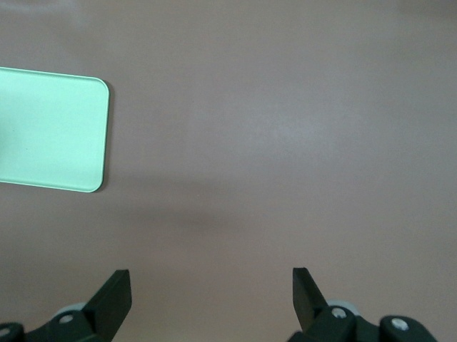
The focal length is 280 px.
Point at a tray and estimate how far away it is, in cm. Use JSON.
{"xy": [53, 113], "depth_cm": 63.8}
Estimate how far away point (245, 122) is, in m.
0.623
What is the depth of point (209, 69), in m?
0.616
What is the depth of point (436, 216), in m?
0.622
